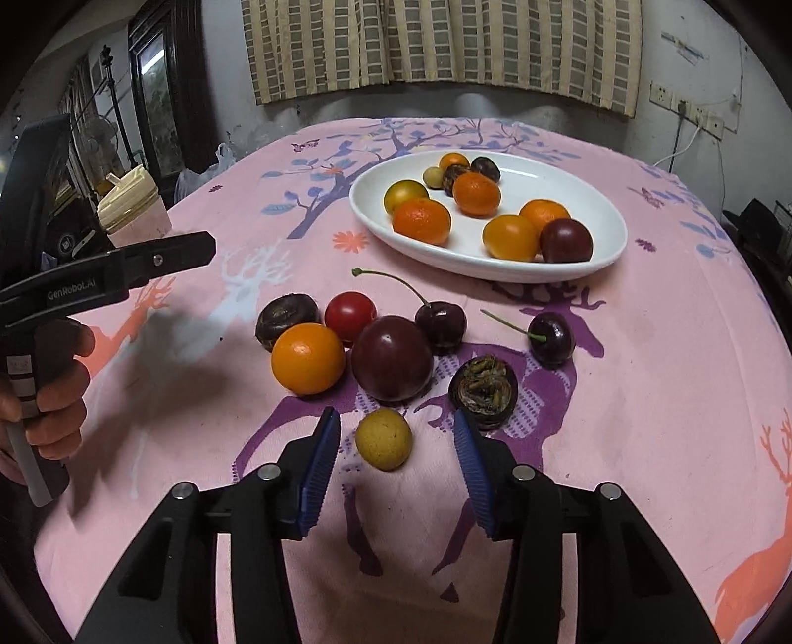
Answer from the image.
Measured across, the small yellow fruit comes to 26 millimeters.
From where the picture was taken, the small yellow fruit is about 122 millimeters away.
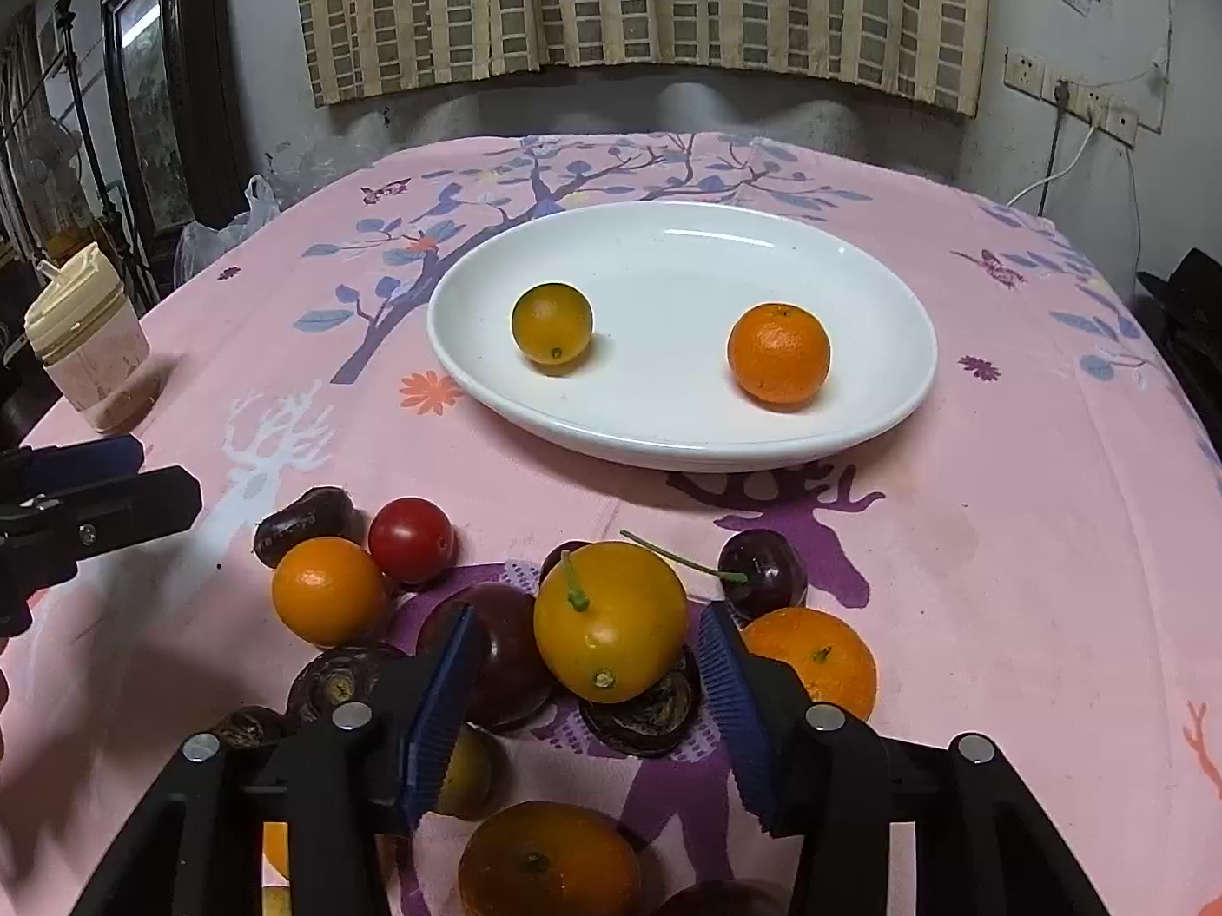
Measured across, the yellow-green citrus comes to 37 millimeters.
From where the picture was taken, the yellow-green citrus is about 229 millimeters away.
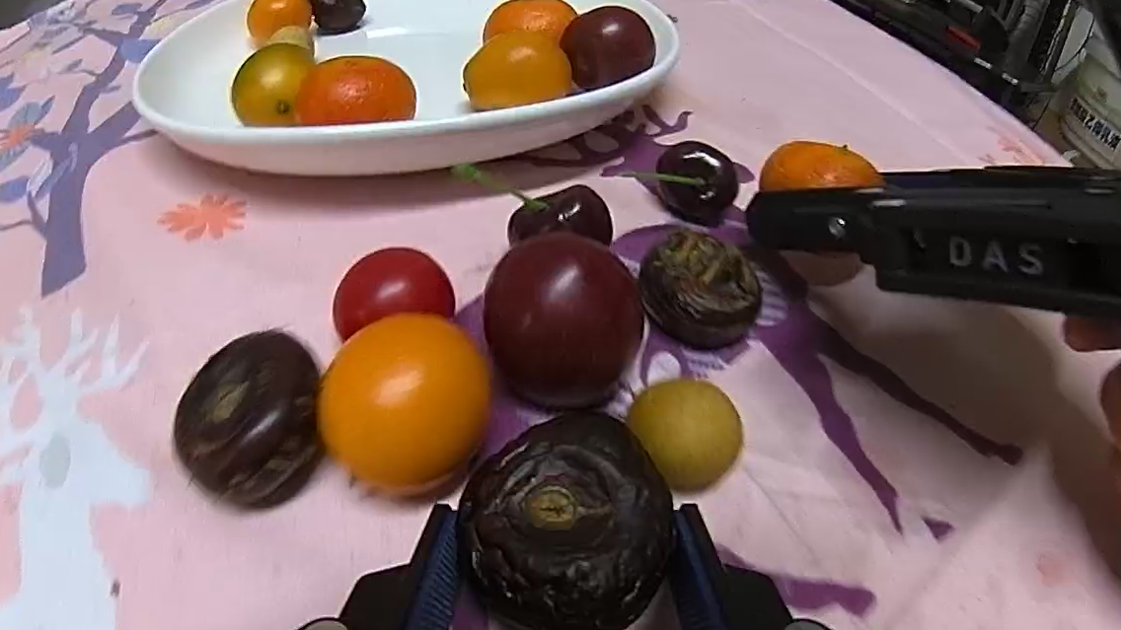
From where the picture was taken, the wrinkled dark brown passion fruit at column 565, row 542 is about 104 millimeters away.
